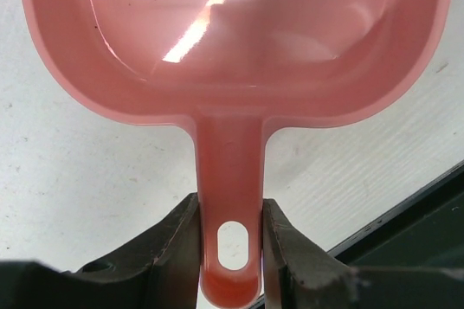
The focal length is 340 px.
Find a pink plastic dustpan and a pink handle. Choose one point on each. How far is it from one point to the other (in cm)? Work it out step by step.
Pink plastic dustpan: pixel (233, 48), depth ~ 14.5 cm
Pink handle: pixel (229, 140), depth ~ 13.0 cm
Offset across the image ~ 4.1 cm
Depth offset = 14.5 - 13.0 = 1.5 cm
Distance = sqrt(offset across the image**2 + depth offset**2) = sqrt(4.1**2 + 1.5**2) = 4.4 cm
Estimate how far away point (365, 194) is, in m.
0.20
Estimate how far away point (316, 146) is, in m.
0.18
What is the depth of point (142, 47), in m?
0.15
